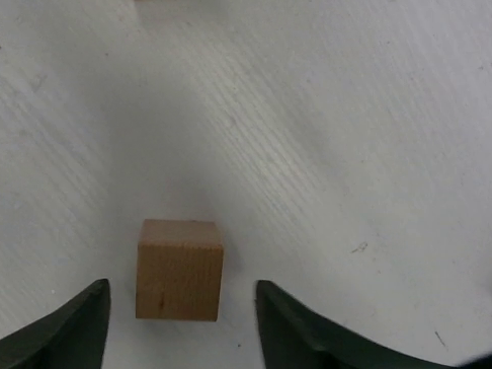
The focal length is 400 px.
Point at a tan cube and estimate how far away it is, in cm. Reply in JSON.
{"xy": [179, 252], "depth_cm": 13.4}
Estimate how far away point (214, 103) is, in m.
0.15
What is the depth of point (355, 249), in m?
0.17
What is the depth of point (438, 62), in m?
0.15
